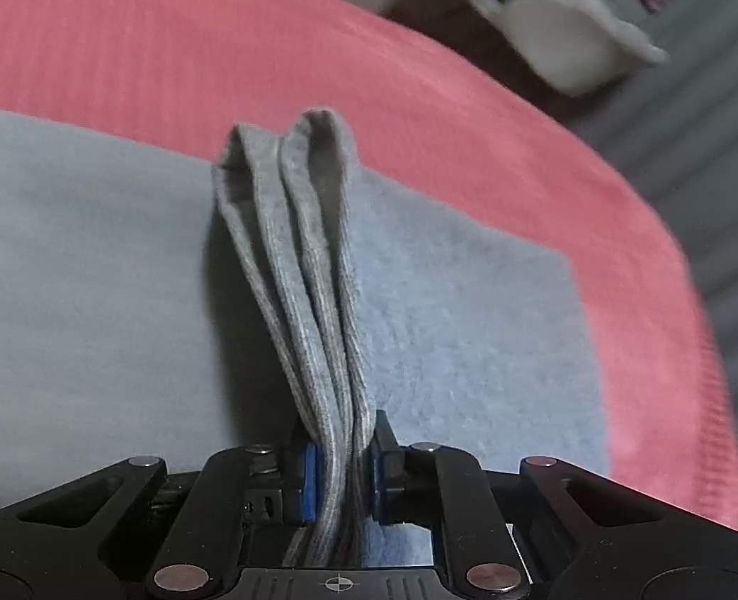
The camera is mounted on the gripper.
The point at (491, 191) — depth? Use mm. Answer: Maybe 425mm.
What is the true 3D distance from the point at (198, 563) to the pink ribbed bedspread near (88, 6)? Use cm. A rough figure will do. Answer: roughly 30cm
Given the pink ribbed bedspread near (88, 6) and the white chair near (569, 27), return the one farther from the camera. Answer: Farther: the white chair
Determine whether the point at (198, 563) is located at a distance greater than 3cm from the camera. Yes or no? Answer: Yes.
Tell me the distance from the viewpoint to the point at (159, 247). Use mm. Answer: It's about 181mm away.
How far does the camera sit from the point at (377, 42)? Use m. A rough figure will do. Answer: Roughly 0.43m from the viewpoint.
